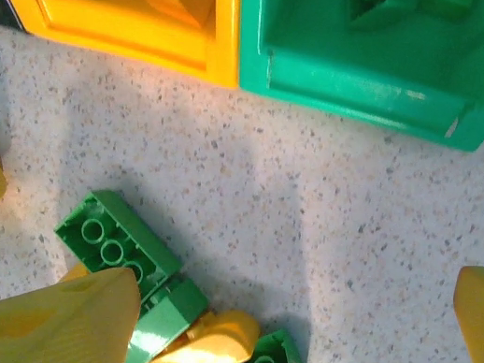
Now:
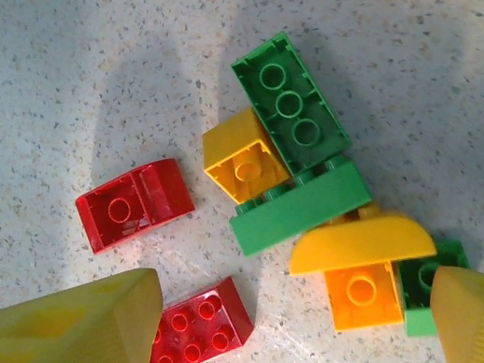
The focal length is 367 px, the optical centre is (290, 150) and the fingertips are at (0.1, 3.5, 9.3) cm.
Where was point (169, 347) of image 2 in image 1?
out of view
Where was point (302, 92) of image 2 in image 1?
[121, 238]
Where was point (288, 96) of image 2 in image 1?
[109, 245]
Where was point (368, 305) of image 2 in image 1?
out of view
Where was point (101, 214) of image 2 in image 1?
out of view
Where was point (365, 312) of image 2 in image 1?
out of view
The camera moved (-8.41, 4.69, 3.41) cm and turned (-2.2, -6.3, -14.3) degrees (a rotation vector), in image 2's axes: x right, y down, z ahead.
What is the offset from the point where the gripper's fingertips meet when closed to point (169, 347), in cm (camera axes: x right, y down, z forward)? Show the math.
In image 1: out of view, so can't triangulate
Depth ≈ 18.4 cm
Right of the camera = (x − centre x) × depth ÷ focal length = (169 − 290) × 18.4 ÷ 367 = -6.1 cm
Down from the camera = (y − centre y) × depth ÷ focal length = (347 − 150) × 18.4 ÷ 367 = 9.9 cm
Offset = (right, down, depth) − fingertips = (-6.1, 9.9, 18.4) − (0.1, 3.5, 9.3) = (-6.2, 6.4, 9.1) cm
Is that point where the fingertips would close? no
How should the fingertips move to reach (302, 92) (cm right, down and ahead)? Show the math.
In image 1: (121, 238)
Lens distortion: small
Corrected for the turn = (121, 238) rotated by (2.2, 6.3, 14.3) degrees = (155, 183)
Shift in x = 155 − 302 = -147 px
Pixels from centre = 155 − 290 = -135 px
Depth = (focal length × move right − pixels from centre × move ahead) ÷ shift = (367 × (-8.41) − (-135) × 3.41) ÷ (-147) = (-3086.47 − (-460.35)) ÷ (-147) = -2626.12 ÷ (-147) = 17.9 cm
Right of the camera = (x − centre x) × depth ÷ focal length = (302 − 290) × 17.9 ÷ 367 = 0.6 cm
Down from the camera = (y − centre y) × depth ÷ focal length = (92 − 150) × 17.9 ÷ 367 = -2.8 cm
Offset = (right, down, depth) − fingertips = (0.6, -2.8, 17.9) − (0.1, 3.5, 9.3) = (0.5, -6.3, 8.6) cm
Is that point where the fingertips would close? no
